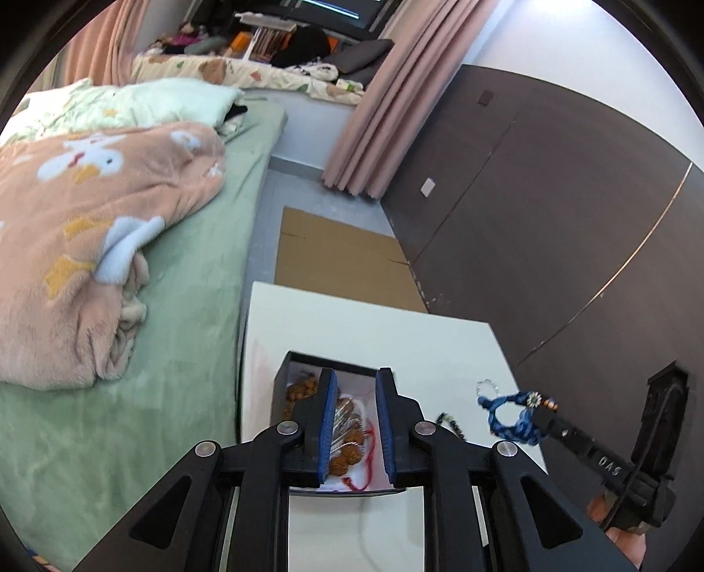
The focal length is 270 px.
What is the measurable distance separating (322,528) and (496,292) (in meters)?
0.90

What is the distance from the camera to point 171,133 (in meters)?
0.34

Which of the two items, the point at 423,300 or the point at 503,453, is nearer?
the point at 503,453

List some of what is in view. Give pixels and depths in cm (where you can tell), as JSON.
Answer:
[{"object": "bed", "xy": [185, 281], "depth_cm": 27.9}, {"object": "white table", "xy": [396, 334], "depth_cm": 37.4}, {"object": "black jewelry box", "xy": [290, 365]}, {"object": "silver chain", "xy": [346, 417]}]

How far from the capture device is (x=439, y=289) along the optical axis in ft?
3.78

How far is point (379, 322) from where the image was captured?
1.231 ft

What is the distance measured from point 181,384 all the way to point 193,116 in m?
0.64

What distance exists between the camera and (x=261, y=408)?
230 mm

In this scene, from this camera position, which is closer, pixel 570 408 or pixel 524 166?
pixel 570 408

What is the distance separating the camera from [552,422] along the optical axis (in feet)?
0.56

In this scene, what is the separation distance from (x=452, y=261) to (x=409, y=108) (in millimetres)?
964

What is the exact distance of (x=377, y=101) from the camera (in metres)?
1.15

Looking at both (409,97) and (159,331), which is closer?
(159,331)

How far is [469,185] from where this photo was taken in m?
1.04

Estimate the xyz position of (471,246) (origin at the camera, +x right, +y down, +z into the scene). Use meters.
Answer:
(0.473, -0.242, 1.007)

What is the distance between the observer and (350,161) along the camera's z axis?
142.3 centimetres

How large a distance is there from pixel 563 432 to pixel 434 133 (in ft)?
5.34

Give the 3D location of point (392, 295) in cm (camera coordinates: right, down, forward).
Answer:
(16.9, -4.6, 117.7)
